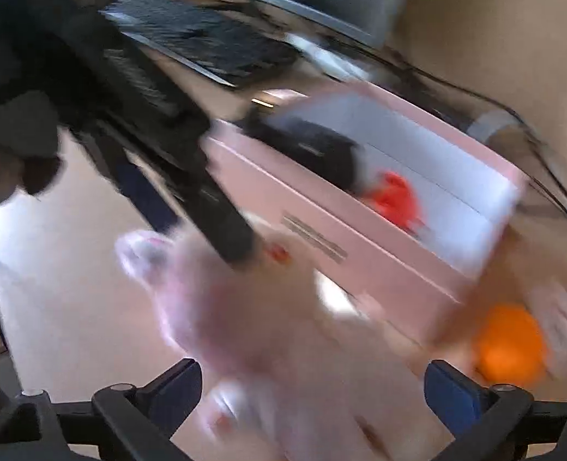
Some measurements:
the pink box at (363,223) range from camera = 0.25 meters
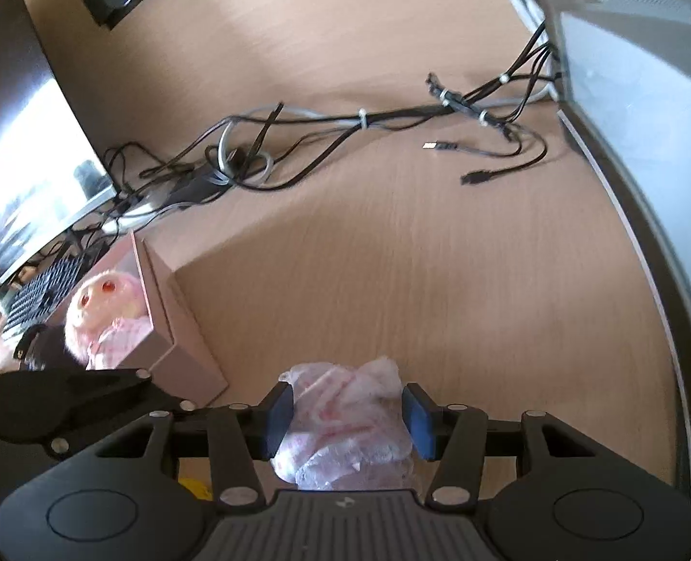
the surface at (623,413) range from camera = 0.12 meters
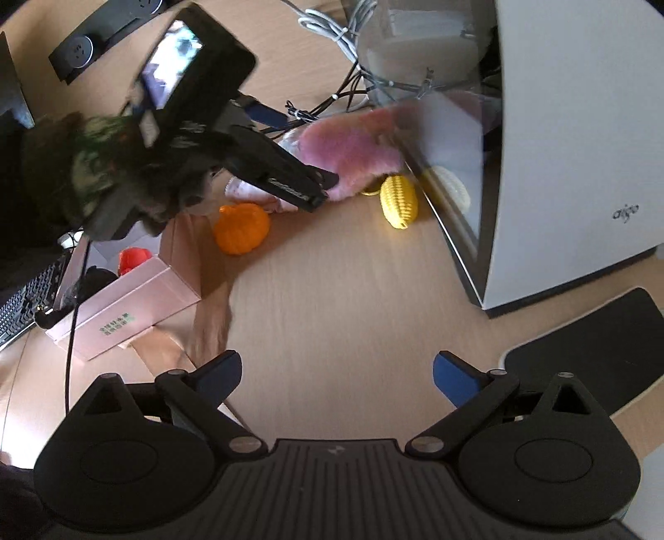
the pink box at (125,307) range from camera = 0.25 meters
